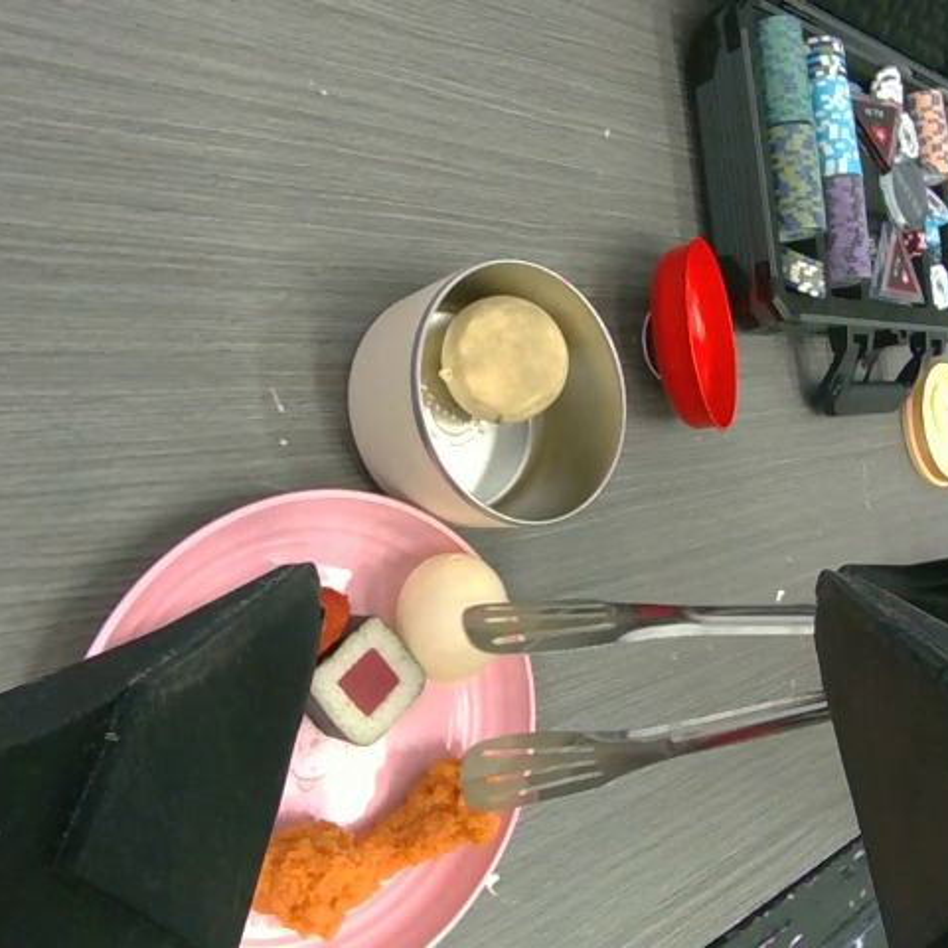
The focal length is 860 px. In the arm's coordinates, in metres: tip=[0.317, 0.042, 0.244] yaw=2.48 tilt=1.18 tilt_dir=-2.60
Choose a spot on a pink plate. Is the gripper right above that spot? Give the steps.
Pink plate: at (348, 532)
Going straight down, the gripper lands at: (164, 604)
Offset right in the picture: about 0.065 m
Offset up in the picture: about 0.032 m
Picture right, in the arm's axes = (cos(yaw), sin(yaw)) = (cos(2.48), sin(2.48)) = (-0.789, 0.614)
Picture up, in the arm's axes = (-sin(yaw), cos(yaw)) = (-0.614, -0.789)
Move = offset right * picture right + offset up * picture up = 0.065 * (-0.789, 0.614) + 0.032 * (-0.614, -0.789) = (-0.071, 0.015) m
Goal = tip + move = (0.317, 0.042) + (-0.071, 0.015) = (0.246, 0.057) m
Length of the move = sqrt((-0.071)^2 + 0.015^2) = 0.073 m
Lined up (within 0.02 m)? 0.073 >= 0.02, so no
